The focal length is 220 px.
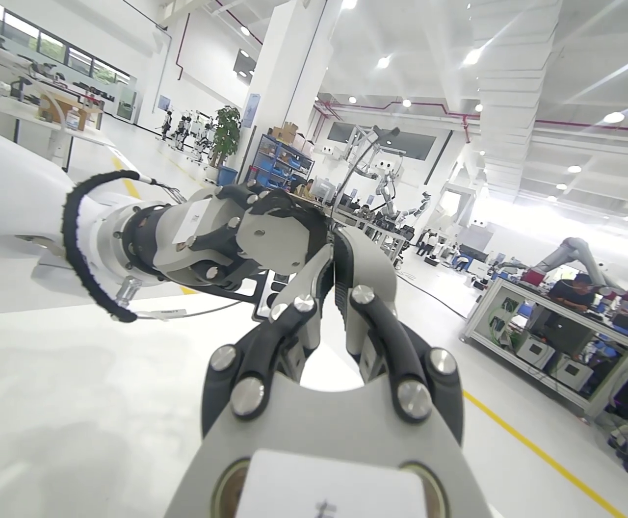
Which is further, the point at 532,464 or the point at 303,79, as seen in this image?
the point at 303,79

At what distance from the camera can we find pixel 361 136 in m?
4.353

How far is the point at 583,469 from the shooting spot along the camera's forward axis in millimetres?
1542

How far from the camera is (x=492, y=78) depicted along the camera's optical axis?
154.08 inches

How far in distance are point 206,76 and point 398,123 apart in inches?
239.66

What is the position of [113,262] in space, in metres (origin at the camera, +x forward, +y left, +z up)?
(0.170, 0.171, -0.016)

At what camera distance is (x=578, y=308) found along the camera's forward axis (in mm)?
2483

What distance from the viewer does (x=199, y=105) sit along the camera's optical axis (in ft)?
22.199

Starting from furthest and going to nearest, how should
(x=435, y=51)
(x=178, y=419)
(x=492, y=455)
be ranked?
(x=435, y=51) → (x=492, y=455) → (x=178, y=419)

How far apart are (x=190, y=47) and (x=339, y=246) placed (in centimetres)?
941.4

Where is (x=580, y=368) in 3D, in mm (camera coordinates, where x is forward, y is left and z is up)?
(2243, -2553, -1296)

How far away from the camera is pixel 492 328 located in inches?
108.02

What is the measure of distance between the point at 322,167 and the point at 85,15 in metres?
6.614

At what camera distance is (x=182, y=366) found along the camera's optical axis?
1.181ft

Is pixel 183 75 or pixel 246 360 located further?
pixel 183 75

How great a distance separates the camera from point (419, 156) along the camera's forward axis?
21.746 ft

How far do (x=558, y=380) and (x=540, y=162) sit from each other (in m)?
5.393
